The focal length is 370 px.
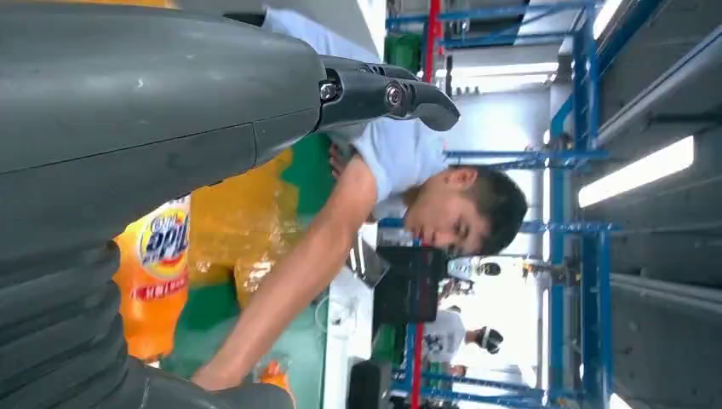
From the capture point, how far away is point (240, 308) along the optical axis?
533 millimetres

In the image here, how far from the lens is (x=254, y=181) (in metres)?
0.549

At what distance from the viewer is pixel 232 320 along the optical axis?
1.713 ft

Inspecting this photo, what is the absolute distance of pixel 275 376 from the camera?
1.843 feet

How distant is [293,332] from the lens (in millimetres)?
716
